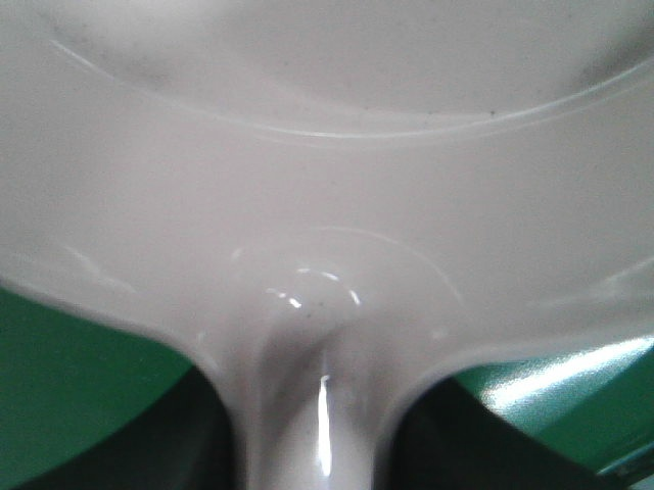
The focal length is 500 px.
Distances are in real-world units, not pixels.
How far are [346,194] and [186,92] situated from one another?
0.044 metres

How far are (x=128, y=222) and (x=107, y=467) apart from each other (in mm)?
61

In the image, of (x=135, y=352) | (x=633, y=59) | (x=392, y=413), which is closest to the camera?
(x=392, y=413)

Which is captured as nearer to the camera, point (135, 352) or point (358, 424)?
point (358, 424)

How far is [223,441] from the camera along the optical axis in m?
0.077

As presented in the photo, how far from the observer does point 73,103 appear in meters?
0.114

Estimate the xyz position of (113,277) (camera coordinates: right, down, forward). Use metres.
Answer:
(-0.048, 0.013, 0.122)

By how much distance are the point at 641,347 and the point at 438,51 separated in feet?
0.432

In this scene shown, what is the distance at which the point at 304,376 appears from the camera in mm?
100

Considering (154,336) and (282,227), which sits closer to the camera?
(282,227)

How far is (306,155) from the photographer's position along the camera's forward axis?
0.119m

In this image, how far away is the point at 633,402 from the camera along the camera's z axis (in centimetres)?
19.8

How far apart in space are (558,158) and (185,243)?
8.7cm

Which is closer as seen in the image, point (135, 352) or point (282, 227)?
point (282, 227)

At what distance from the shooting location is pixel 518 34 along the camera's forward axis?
0.358 ft

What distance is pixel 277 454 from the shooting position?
0.092 meters

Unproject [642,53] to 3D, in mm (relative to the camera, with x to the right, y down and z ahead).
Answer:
(72, -37, 110)

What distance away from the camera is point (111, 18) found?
0.110 meters

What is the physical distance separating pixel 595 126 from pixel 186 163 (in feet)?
0.306

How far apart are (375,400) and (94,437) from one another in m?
0.200

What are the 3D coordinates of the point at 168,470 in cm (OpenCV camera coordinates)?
(-1.8, 3.0, 6.2)

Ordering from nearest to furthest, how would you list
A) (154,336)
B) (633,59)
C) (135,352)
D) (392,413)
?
(392,413) → (633,59) → (154,336) → (135,352)

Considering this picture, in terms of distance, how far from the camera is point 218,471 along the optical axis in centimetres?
7.3
